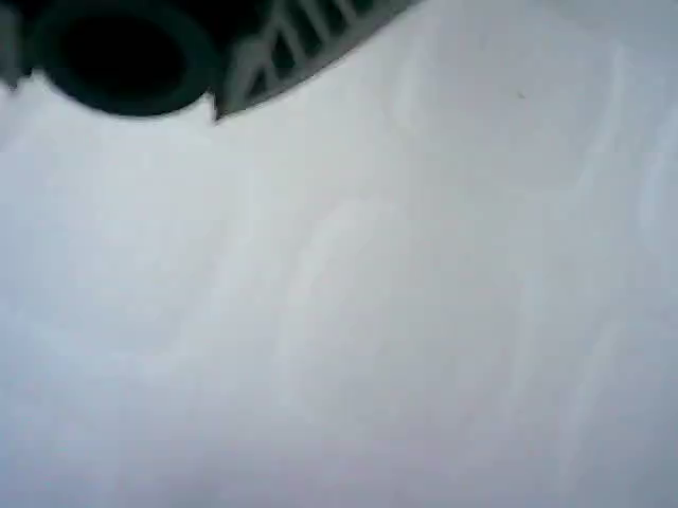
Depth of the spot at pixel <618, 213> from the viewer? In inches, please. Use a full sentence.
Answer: From where the picture was taken, the spot at pixel <618, 213> is about 9.3 inches away.
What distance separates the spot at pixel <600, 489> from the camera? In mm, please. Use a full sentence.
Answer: Along the camera's viewing axis, the spot at pixel <600, 489> is 270 millimetres out.
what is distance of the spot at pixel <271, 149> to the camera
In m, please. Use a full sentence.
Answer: Along the camera's viewing axis, the spot at pixel <271, 149> is 0.231 metres out.
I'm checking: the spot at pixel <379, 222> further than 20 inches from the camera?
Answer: No
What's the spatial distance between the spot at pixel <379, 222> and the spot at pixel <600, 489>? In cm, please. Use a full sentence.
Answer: The distance from the spot at pixel <379, 222> to the spot at pixel <600, 489> is 19.8 centimetres.
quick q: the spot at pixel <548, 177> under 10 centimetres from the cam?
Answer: No
